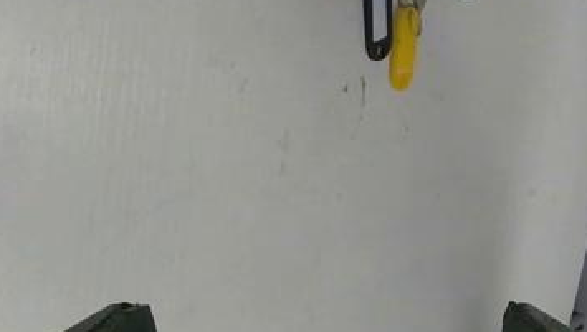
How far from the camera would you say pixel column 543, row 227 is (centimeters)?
68.5cm
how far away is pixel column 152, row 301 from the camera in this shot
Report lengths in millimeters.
320mm
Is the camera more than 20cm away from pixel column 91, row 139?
yes
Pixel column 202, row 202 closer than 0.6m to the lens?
yes
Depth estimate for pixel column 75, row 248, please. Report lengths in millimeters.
285mm
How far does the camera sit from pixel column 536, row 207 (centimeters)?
65.8cm
